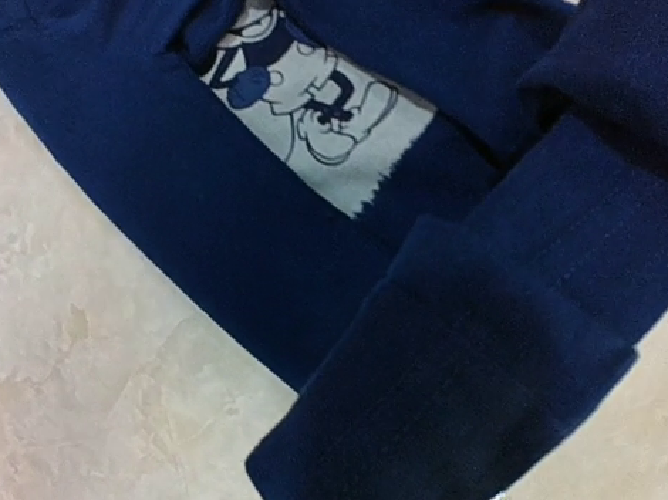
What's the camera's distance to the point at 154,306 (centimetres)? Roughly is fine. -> Its depth is about 23 cm.
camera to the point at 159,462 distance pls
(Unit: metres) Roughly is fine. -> About 0.22 m from the camera.
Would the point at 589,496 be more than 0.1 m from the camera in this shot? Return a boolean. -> True
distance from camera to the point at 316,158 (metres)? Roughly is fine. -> The camera is 0.21 m from the point at 316,158.
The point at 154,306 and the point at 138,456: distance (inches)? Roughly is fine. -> Straight line: 3 in.
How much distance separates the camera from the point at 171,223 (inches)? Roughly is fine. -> Depth: 8 in.
